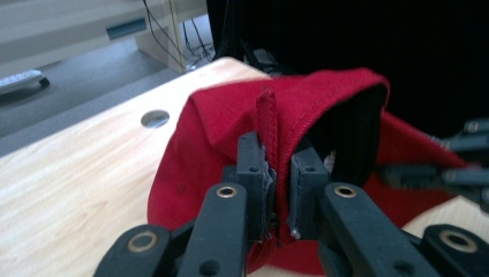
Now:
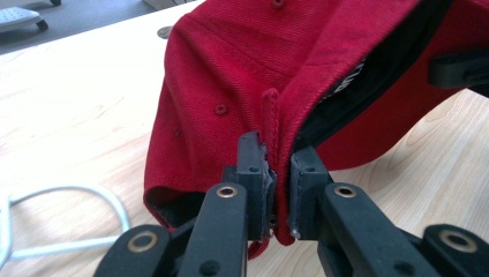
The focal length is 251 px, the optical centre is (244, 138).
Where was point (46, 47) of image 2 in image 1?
[36, 147]
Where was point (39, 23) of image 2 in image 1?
[42, 81]
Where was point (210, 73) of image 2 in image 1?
hidden
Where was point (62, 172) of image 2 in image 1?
out of view
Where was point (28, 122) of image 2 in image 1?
[11, 242]
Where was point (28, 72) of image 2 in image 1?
[17, 179]
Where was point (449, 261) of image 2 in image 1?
on the gripper
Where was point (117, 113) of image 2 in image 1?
[99, 223]
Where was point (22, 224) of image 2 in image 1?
out of view
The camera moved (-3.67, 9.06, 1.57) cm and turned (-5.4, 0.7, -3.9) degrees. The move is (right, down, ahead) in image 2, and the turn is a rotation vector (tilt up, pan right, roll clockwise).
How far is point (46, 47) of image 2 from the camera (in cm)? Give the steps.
Match in image 1: (36, 147)
Lens distortion: small
Corrected for the turn = (36, 147) rotated by (5.4, -0.7, 3.9) degrees = (31, 109)
Disparity in y = 109 - 47 = 62 px
Pixels from centre = 109 - 138 = -29 px
Depth = (focal length × move down - pixels from centre × move ahead) / disparity = (251 × 9.06 - (-29) × 1.57) / 62 = (2274.06 - (-45.53)) / 62 = 2319.59 / 62 = 37.4 cm
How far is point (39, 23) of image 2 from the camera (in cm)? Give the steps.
Match in image 1: (42, 81)
Lens distortion: small
Corrected for the turn = (42, 81) rotated by (5.4, -0.7, 3.9) degrees = (36, 40)
Disparity in y = 40 - 23 = 17 px
Pixels from centre = 40 - 138 = -98 px
Depth = (focal length × move down - pixels from centre × move ahead) / disparity = (251 × 9.06 - (-98) × 1.57) / 17 = (2274.06 - (-153.86)) / 17 = 2427.92 / 17 = 142.8 cm
